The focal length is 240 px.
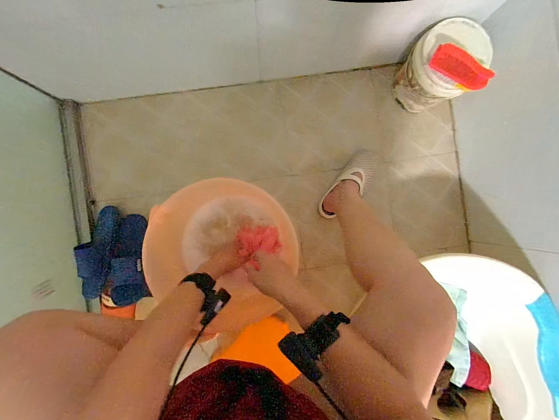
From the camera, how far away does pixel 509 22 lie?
0.576 m

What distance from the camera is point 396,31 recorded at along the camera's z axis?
0.679m

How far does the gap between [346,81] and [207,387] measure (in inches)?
34.30

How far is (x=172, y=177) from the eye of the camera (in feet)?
2.512

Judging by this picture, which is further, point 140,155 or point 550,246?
point 140,155

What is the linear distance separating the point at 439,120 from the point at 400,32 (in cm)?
28.4

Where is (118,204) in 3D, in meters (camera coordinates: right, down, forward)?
(-0.490, -0.017, 0.717)

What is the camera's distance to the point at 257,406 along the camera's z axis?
0.395 metres

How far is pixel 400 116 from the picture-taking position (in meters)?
0.776

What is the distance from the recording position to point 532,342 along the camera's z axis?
559mm

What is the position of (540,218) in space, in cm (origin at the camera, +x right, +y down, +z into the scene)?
(63.9, 2.1, 57.9)

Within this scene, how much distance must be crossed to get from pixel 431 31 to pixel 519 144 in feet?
1.225

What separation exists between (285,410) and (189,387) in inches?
6.46

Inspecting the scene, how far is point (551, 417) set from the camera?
551 millimetres

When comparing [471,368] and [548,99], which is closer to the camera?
[548,99]

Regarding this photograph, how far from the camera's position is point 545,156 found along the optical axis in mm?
554

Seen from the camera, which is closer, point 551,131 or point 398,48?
point 551,131

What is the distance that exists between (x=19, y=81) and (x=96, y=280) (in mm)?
491

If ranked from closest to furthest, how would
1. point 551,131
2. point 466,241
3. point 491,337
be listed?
point 551,131 < point 491,337 < point 466,241

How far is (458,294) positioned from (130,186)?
1.065m

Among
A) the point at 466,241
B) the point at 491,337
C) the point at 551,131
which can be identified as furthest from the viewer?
the point at 466,241

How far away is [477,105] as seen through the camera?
706 mm

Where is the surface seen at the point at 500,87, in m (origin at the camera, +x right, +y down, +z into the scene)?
(0.599, -0.332, 0.639)
